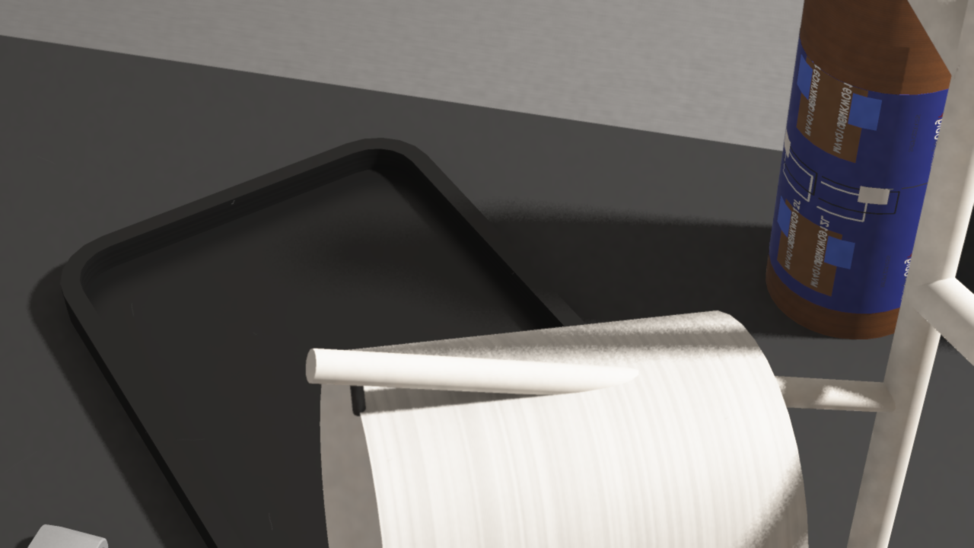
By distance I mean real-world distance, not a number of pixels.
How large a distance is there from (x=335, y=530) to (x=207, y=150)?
16.95 inches

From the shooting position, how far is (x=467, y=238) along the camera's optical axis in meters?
0.706

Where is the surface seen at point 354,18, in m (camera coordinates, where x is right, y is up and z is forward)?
(-0.201, 0.386, 2.458)

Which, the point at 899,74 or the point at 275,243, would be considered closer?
the point at 899,74

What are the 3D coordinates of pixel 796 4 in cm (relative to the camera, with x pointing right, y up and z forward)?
(47.0, 40.9, 246.7)

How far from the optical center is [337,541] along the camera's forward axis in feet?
1.165

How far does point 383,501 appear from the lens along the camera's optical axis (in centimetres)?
29.9

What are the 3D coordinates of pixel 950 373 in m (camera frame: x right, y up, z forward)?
(0.185, -0.040, 0.649)

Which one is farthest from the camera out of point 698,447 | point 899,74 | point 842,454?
point 842,454

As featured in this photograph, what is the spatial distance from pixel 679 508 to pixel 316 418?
338mm

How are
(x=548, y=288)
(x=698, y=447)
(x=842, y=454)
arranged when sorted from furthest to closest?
(x=548, y=288)
(x=842, y=454)
(x=698, y=447)

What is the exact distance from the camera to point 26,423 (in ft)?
2.090

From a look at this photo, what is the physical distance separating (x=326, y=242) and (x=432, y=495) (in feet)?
1.361

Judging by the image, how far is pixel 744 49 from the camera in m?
2.385

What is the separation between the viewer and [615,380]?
12.57 inches

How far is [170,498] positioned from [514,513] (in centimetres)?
33.2

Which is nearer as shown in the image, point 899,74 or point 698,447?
point 698,447

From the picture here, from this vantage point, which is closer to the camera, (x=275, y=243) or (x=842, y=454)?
(x=842, y=454)

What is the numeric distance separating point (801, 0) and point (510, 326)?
6.295 ft

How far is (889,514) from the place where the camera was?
372 mm

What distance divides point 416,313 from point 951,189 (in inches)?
15.30

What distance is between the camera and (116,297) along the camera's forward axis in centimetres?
68.4

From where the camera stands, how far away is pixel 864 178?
0.607m
